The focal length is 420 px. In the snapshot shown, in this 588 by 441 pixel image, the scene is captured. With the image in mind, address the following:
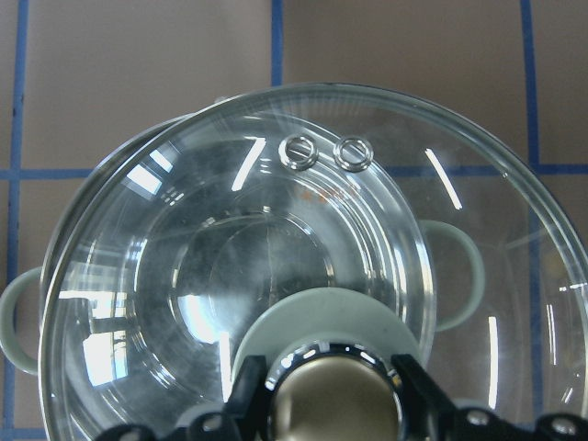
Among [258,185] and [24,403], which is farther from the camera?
[24,403]

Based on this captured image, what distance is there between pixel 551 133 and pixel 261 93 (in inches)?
12.96

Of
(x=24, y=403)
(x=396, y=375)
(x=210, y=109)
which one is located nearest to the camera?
(x=396, y=375)

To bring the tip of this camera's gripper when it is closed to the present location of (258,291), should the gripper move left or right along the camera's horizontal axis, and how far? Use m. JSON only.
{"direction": "left", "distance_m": 0.031}

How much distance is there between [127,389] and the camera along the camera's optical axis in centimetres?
19.8

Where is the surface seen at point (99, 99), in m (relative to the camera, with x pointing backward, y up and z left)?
(-0.400, 0.111, 0.189)

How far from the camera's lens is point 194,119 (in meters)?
0.193

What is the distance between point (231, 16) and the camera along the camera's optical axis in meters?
0.404

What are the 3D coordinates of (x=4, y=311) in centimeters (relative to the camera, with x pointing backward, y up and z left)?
(-26.9, -6.0, 18.8)

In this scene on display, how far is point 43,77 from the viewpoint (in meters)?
0.401

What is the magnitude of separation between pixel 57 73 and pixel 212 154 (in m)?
0.297

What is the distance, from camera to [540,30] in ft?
1.326

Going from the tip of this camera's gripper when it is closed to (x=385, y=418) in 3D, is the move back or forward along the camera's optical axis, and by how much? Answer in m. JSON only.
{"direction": "back", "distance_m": 0.034}

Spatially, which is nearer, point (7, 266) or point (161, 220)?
point (161, 220)

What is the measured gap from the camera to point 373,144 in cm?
20.3

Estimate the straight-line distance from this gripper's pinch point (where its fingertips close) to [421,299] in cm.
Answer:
7.3

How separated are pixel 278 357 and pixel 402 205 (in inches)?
3.84

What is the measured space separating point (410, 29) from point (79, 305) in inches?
14.47

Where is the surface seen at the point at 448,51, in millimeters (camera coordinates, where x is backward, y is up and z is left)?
(-403, 158, -142)

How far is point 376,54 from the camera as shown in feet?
1.321

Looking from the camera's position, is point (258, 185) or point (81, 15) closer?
point (258, 185)

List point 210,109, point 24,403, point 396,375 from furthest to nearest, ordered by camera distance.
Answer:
point 24,403 → point 210,109 → point 396,375

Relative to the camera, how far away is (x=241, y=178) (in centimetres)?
20.4

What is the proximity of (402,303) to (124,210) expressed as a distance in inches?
5.55

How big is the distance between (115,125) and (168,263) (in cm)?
24.8

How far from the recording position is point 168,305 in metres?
0.206

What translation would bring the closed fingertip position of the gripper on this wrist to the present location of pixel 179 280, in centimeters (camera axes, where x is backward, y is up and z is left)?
(-4.7, 2.9, 6.9)
